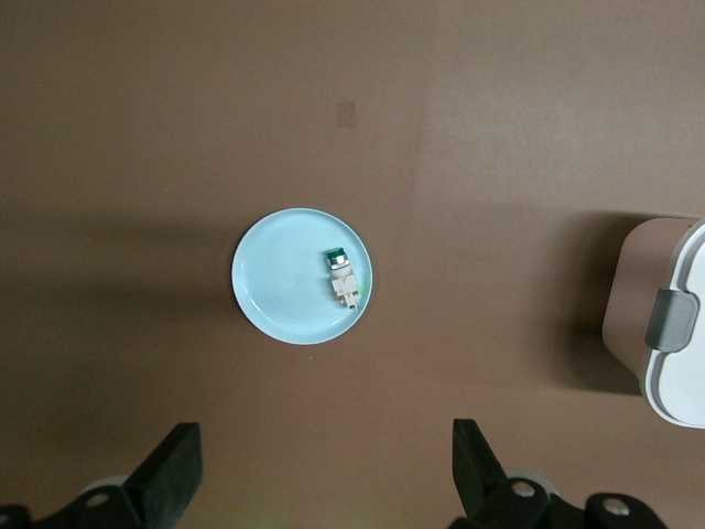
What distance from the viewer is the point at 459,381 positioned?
0.611 metres

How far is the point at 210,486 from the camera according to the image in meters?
0.650

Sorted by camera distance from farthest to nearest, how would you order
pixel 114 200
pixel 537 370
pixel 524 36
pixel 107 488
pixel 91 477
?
pixel 91 477, pixel 537 370, pixel 114 200, pixel 524 36, pixel 107 488

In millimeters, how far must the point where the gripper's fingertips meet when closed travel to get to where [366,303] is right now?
404

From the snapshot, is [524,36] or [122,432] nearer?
[524,36]

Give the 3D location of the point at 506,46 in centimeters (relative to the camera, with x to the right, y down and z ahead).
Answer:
(18.2, -27.1, 51.5)

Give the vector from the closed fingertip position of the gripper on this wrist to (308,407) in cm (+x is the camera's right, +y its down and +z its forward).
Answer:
(-5.8, 13.8, 45.6)

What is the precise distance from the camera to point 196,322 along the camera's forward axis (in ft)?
1.944

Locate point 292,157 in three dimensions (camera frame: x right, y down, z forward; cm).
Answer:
(-8.1, -14.3, 54.4)

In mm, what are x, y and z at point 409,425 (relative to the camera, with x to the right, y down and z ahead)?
(78, 230, 627)

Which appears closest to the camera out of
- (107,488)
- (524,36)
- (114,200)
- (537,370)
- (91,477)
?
(107,488)

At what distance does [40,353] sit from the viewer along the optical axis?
1.978 feet

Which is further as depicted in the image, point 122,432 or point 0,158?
point 122,432

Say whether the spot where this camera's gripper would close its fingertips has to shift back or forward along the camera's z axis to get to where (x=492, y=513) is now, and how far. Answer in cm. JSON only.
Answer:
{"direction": "back", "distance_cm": 6.9}

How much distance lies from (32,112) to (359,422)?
0.597 metres

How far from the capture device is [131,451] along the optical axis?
63.7 centimetres

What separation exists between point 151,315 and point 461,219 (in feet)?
1.452

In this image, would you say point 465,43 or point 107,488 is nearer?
point 107,488

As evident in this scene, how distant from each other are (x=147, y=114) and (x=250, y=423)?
44.6 centimetres

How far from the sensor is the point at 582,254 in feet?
1.870

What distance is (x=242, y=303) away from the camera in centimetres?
57.1

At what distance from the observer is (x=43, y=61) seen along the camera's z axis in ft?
1.706

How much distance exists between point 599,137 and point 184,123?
20.70 inches

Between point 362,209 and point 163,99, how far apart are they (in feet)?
0.934

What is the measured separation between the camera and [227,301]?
586 mm

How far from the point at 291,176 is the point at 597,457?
1.994 ft

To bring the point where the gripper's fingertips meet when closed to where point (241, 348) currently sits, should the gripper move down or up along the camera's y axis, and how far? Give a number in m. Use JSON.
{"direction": "down", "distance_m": 0.049}
